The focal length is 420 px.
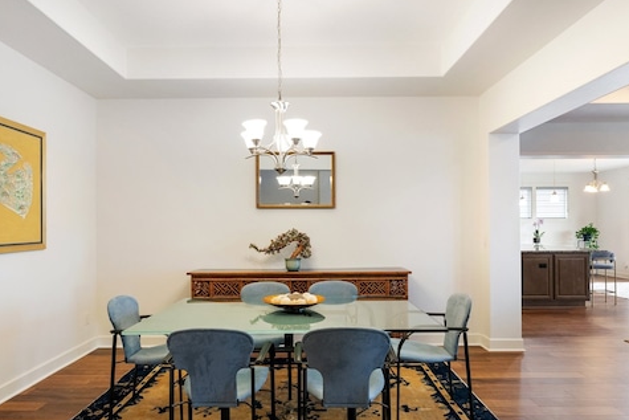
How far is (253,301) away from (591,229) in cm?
773

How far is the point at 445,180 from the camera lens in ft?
15.3

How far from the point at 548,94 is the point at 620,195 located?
9.10 m

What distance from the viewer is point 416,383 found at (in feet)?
11.5

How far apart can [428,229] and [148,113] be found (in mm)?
3319

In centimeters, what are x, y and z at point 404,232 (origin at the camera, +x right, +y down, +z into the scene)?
(98, 25, 462)

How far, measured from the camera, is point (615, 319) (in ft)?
19.2

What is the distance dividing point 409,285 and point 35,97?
13.1ft

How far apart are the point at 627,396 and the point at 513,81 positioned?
9.03 ft

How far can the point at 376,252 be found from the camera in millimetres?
4614

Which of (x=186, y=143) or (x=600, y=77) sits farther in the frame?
(x=186, y=143)

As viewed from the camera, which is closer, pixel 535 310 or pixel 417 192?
pixel 417 192

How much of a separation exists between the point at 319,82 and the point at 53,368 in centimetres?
365

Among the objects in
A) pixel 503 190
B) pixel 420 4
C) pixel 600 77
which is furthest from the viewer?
pixel 503 190

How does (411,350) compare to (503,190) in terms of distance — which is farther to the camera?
(503,190)

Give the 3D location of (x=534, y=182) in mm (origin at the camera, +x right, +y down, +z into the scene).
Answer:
(5731, -712, 11101)

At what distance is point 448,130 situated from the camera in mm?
4675

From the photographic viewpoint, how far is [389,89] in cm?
439

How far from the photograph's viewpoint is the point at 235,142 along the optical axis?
15.2 ft

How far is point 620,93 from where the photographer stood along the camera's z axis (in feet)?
15.4

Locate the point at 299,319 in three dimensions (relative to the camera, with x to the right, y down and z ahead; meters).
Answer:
(-0.09, 0.69, 2.63)

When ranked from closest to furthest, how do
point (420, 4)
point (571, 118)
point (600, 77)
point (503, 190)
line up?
1. point (600, 77)
2. point (420, 4)
3. point (503, 190)
4. point (571, 118)

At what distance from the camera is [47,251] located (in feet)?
12.3
